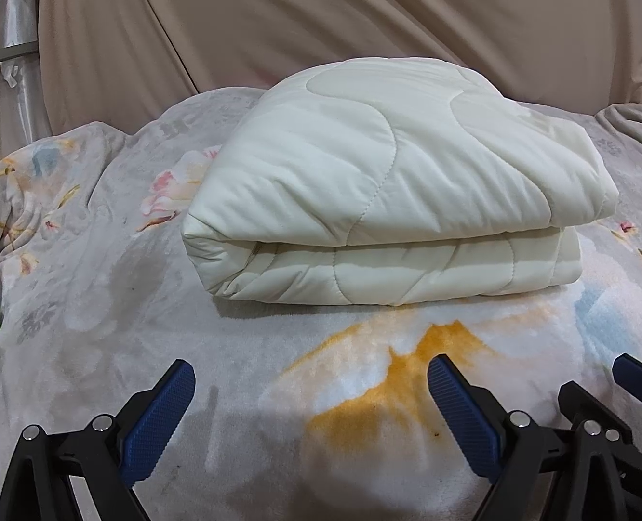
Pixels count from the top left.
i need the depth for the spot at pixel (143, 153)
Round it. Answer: 0.43 m.
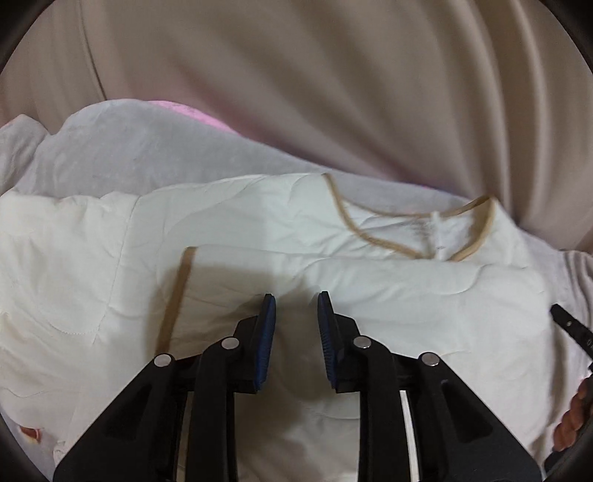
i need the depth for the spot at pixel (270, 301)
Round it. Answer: 0.11 m.
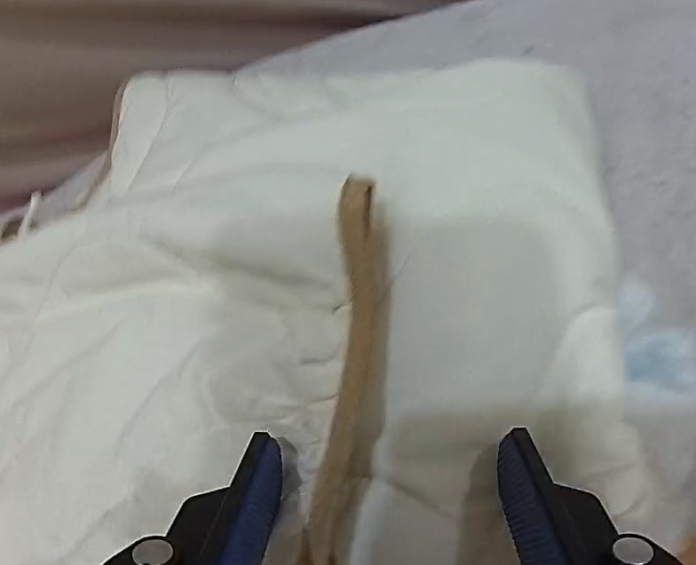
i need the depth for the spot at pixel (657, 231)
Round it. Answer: 0.18 m.
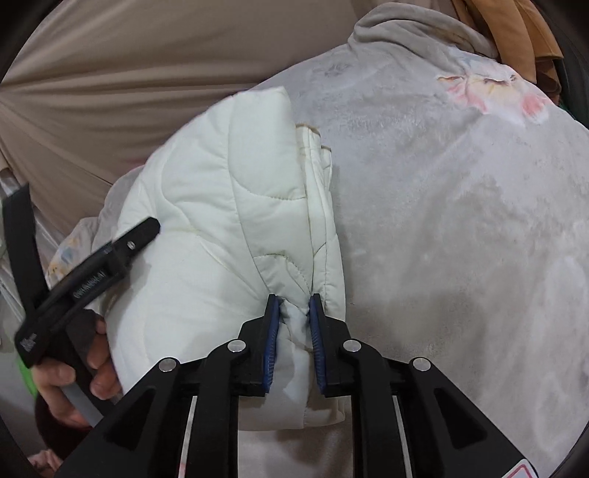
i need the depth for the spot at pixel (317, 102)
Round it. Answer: 0.33 m.
